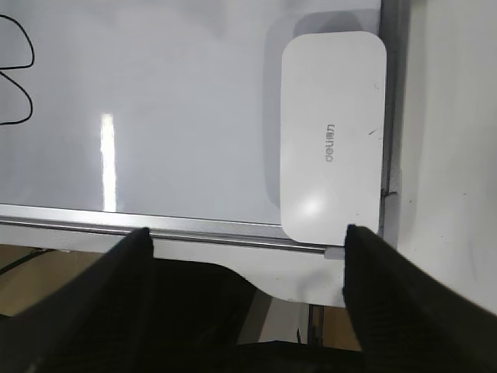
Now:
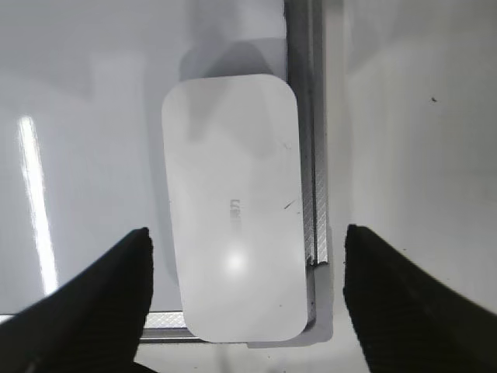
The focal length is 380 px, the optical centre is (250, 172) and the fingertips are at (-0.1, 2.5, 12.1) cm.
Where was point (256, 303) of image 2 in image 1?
[338, 210]
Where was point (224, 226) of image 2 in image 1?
[320, 146]
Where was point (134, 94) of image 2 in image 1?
[257, 49]
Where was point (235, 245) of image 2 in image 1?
[327, 163]
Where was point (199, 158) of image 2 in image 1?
[306, 93]
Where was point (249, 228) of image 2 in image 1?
[339, 150]
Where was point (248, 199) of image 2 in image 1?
[341, 125]
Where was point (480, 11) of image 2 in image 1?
out of view
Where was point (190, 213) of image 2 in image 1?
[295, 134]
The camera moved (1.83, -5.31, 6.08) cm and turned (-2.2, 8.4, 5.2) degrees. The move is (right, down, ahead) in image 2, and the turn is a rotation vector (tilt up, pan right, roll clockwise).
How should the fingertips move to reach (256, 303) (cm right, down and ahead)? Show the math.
Same point in image 1: (338, 210)
Lens distortion: small
Corrected for the turn = (338, 210) rotated by (2.2, -8.4, -5.2) degrees = (283, 189)
Disparity in y = 189 − 303 = -114 px
Pixels from centre = 189 − 172 = 17 px
Depth = (focal length × move down − pixels from centre × move ahead) / disparity = (380 × (-5.31) − 17 × 6.08) / (-114) = (-2017.8 − 103.36) / (-114) = -2121.16 / (-114) = 18.6 cm
Right of the camera = (x − centre x) × depth / focal length = (256 − 250) × 18.6 / 380 = 0.3 cm
Down from the camera = (y − centre y) × depth / focal length = (303 − 172) × 18.6 / 380 = 6.4 cm
Offset = (right, down, depth) − fingertips = (0.3, 6.4, 18.6) − (-0.1, 2.5, 12.1) = (0.4, 3.9, 6.5) cm
Would closing now pinch that exact spot? no
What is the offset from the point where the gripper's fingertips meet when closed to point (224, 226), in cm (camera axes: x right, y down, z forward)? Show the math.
Same point in image 1: (320, 146)
Lens distortion: small
Corrected for the turn = (320, 146) rotated by (2.2, -8.4, -5.2) degrees = (260, 128)
Disparity in y = 128 − 226 = -98 px
Pixels from centre = 128 − 172 = -44 px
Depth = (focal length × move down − pixels from centre × move ahead) / disparity = (380 × (-5.31) − (-44) × 6.08) / (-98) = (-2017.8 − (-267.52)) / (-98) = -1750.28 / (-98) = 17.9 cm
Right of the camera = (x − centre x) × depth / focal length = (224 − 250) × 17.9 / 380 = -1.2 cm
Down from the camera = (y − centre y) × depth / focal length = (226 − 172) × 17.9 / 380 = 2.5 cm
Offset = (right, down, depth) − fingertips = (-1.2, 2.5, 17.9) − (-0.1, 2.5, 12.1) = (-1.1, 0.0, 5.8) cm
Would closing now pinch that exact spot? no
